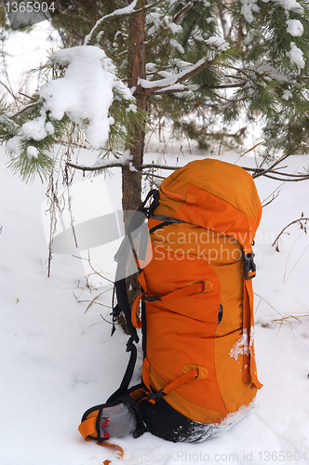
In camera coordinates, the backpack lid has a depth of 1068 millimeters.
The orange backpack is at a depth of 1091 millimeters.
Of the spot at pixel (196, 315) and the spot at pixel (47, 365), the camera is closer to the spot at pixel (196, 315).
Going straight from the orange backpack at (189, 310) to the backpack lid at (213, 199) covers 287 millimeters.
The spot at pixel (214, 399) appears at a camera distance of 1077 millimeters.
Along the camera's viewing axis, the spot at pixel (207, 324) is 1089 millimeters out.
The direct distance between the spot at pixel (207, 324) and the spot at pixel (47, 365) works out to 509 millimeters.
